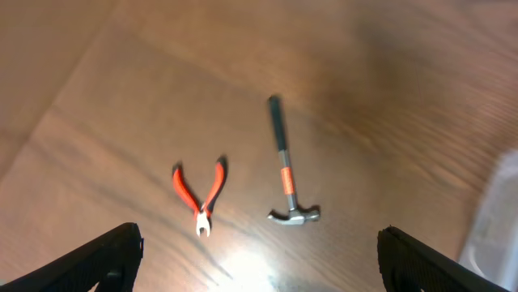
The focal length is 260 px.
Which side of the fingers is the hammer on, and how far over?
Right by 5.4 cm.
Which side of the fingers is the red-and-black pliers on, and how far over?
Left by 8.2 cm.
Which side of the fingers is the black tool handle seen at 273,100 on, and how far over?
Right by 1.9 cm.
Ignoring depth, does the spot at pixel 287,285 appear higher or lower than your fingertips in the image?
Lower.
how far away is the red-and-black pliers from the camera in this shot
Approx. 37.3 cm.
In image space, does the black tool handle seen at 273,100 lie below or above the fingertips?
Above.
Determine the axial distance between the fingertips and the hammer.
Approx. 20.2 cm.
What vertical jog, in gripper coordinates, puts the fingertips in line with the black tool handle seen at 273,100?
Down by 3.9 cm.
